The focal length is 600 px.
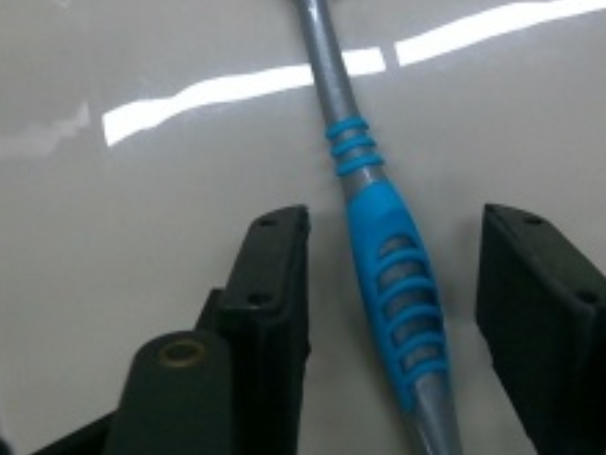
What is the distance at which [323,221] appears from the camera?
0.115 meters

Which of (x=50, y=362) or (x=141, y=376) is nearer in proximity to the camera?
(x=141, y=376)

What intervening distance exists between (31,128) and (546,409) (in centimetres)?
10.4

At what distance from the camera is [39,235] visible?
121 millimetres

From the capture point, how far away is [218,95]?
0.116m

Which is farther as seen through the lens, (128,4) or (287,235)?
(128,4)

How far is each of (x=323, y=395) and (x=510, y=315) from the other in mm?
47

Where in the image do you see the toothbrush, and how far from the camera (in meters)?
(387,282), 0.090 meters

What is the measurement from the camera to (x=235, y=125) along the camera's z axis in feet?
0.380

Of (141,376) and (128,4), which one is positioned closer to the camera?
(141,376)

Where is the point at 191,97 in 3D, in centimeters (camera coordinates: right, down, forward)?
(-2.1, -2.5, 11.7)

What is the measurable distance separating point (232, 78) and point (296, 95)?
1.3 cm

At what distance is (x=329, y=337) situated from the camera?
0.379 ft

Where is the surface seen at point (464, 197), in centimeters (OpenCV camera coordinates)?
(3.1, -0.6, 11.2)

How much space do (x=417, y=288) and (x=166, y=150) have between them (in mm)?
57

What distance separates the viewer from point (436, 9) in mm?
111

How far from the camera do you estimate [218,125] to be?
116 millimetres

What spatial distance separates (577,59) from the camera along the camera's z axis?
10.9 cm
